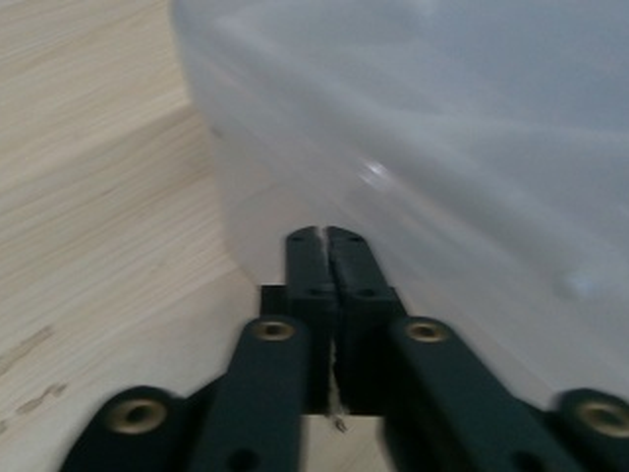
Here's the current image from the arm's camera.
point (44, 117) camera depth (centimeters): 25.3
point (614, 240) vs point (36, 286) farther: point (614, 240)
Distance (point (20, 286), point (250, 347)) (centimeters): 17.2
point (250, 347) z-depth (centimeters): 6.8
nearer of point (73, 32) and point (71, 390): point (71, 390)
